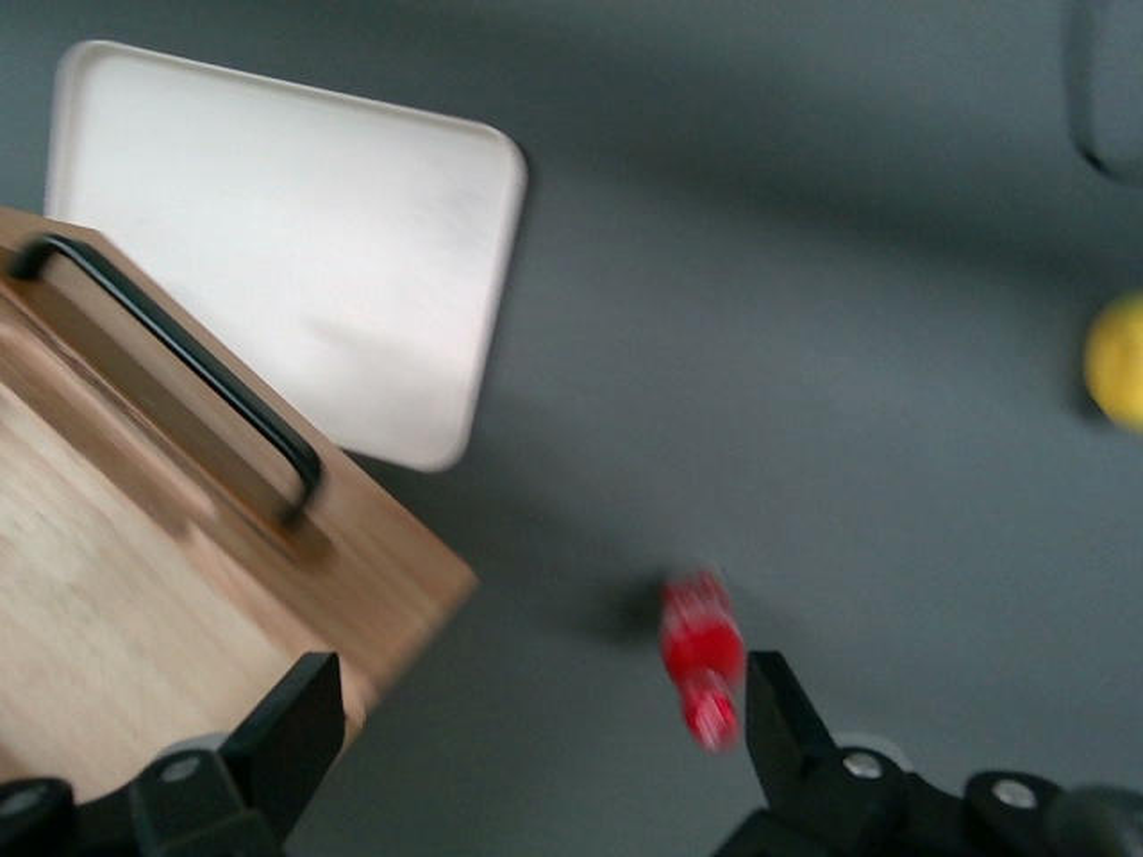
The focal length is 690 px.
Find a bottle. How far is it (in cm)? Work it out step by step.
Location: (700, 657)
Opposite edges: (667, 676), (743, 649)
Size in pixels = √((743 - 667)² + (676 - 649)²) = 81 px
Actual size ≈ 5.0 cm
Distance = focal length · actual size / size in pixels = 690 · 5.0 / 81 = 42.6 cm
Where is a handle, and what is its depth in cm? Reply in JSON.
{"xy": [193, 356], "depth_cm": 28.7}
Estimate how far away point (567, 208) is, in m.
0.523
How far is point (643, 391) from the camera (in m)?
0.537
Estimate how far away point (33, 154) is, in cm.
56.1
